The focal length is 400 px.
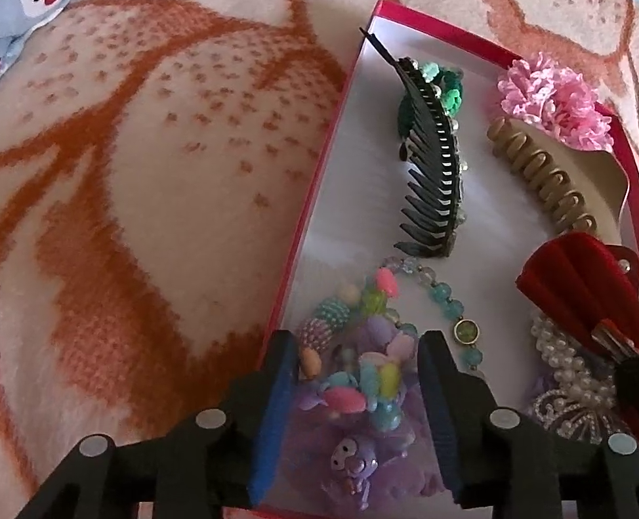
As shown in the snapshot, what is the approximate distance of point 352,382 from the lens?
12.0cm

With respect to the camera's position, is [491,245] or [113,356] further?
[491,245]

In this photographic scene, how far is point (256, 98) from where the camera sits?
198mm

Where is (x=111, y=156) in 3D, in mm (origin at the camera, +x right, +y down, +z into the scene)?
(-99, -47, 169)

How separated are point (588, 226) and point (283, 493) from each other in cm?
19.1

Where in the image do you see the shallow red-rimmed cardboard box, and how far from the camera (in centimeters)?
[349, 191], 18.2 centimeters

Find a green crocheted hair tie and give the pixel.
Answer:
(438, 81)

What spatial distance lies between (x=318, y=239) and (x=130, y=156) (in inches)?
3.84

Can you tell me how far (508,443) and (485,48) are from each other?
264 mm

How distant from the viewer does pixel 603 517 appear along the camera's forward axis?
0.049 metres

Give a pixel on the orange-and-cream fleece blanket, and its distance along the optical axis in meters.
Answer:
[113,176], 0.165 meters

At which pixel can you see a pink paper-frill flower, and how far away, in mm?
(556, 103), 217 mm

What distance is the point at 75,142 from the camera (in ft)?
0.551

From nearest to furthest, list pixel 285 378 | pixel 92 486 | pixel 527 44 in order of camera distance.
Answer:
pixel 92 486 → pixel 285 378 → pixel 527 44

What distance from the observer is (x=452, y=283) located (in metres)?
0.175

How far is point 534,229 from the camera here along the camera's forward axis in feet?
0.663

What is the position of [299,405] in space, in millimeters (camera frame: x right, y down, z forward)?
(-7, 46, 121)

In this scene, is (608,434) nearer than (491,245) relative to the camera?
Yes

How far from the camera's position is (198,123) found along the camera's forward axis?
18.5 centimetres

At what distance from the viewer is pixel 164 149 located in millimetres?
176

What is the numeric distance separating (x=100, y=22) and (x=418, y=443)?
289 mm

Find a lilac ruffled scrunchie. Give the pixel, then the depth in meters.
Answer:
(313,462), 0.116 meters
